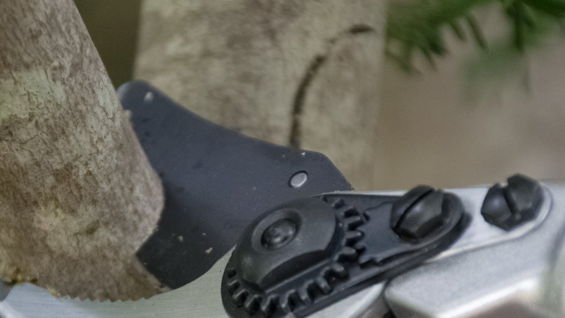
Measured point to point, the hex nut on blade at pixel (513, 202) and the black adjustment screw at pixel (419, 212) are 2.1 cm apart.
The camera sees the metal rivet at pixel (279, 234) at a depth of 26.5 cm.
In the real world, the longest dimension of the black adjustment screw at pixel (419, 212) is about 1.5 cm.
